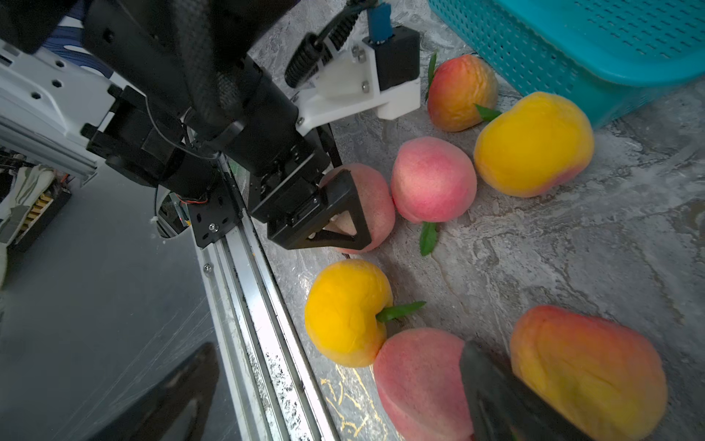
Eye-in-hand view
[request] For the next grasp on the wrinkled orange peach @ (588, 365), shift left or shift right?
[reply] My answer: right.
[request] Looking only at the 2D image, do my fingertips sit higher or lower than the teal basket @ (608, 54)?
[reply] In the 2D image, the fingertips appear lower than the teal basket @ (608, 54).
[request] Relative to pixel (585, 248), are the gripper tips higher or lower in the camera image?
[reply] The gripper tips are lower in the camera image.
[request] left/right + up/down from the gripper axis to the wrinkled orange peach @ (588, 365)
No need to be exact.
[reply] It's 14 centimetres to the right and 4 centimetres down.
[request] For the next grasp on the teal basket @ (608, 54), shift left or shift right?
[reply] My answer: right.
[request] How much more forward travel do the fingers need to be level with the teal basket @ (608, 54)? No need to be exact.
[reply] Around 12 centimetres to go.
